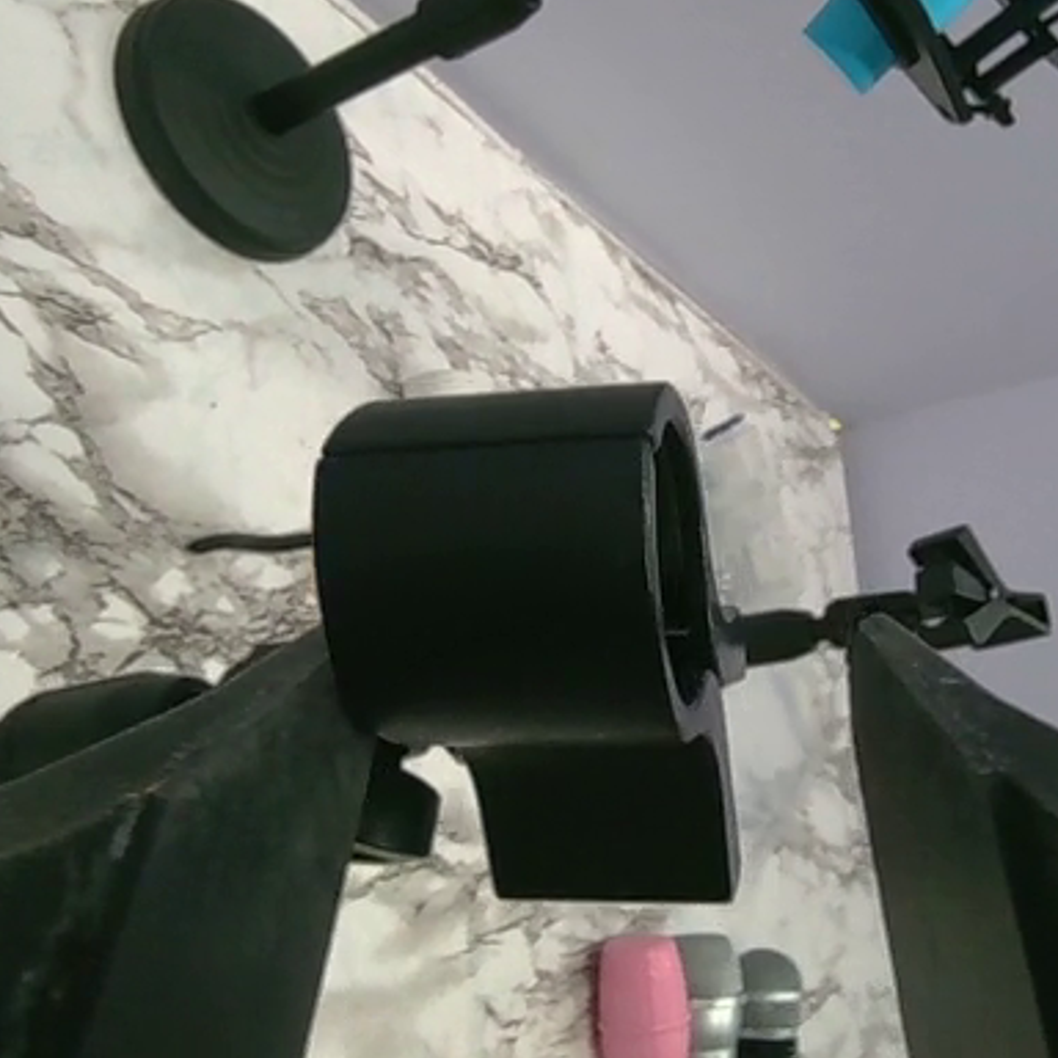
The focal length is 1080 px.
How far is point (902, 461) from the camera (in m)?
1.097
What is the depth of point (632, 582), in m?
0.113
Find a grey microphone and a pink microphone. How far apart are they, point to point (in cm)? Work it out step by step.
Grey microphone: pixel (712, 960), depth ≈ 57.2 cm
Pink microphone: pixel (643, 1001), depth ≈ 51.4 cm
Gap across the image ≈ 3.6 cm
Depth gap = 57.2 - 51.4 = 5.8 cm
Distance = sqrt(gap across the image^2 + depth gap^2) = sqrt(3.6^2 + 5.8^2) = 6.8 cm
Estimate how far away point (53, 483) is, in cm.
34.3
